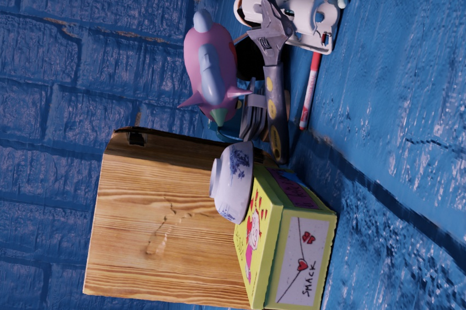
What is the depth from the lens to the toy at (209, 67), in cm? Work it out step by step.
Edges: (201, 9), (220, 126)
True span across the view ~ 20.3 cm
Apparent span = sqrt((220 - 201)**2 + (126 - 9)**2) = 119 px
Focal length ~ 510 px
Depth = focal length * true span / apparent span = 510 * 20.3 / 119 = 87.0 cm
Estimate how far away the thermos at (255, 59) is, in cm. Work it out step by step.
Edges: (236, 58), (288, 58)
True span across the view ~ 9.7 cm
Apparent span = 288 - 236 = 52 px
Depth = focal length * true span / apparent span = 510 * 9.7 / 52 = 95.1 cm
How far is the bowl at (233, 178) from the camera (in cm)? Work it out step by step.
Edges: (243, 141), (235, 224)
True span across the view ~ 11.2 cm
Apparent span = sqrt((243 - 235)**2 + (224 - 141)**2) = 83 px
Depth = focal length * true span / apparent span = 510 * 11.2 / 83 = 68.8 cm
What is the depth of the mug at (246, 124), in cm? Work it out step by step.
Edges: (262, 95), (220, 138)
True span across the view ~ 12.3 cm
Apparent span = sqrt((262 - 220)**2 + (138 - 95)**2) = 60 px
Depth = focal length * true span / apparent span = 510 * 12.3 / 60 = 104.5 cm
